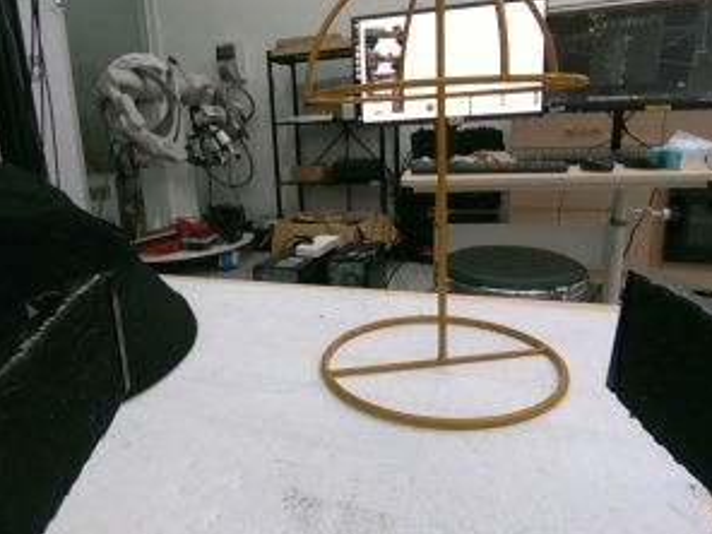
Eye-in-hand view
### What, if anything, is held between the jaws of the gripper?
Nothing appears to be held.

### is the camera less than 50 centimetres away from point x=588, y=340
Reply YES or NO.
YES

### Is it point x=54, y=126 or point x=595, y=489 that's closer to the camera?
Point x=595, y=489

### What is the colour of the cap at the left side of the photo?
The cap is black.

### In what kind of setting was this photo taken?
The photo was taken in an indoor workspace resembling a robotics laboratory, with a robot arm, shelving and computer monitors in the background.

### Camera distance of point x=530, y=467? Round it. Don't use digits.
Twenty-five centimetres

